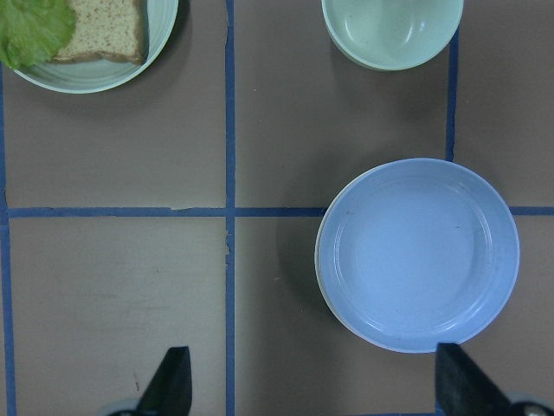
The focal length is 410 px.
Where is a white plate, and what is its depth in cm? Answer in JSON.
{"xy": [418, 243], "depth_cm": 45.3}
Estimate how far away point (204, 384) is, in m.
0.466
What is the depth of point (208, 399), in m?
0.468
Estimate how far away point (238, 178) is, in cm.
44.8
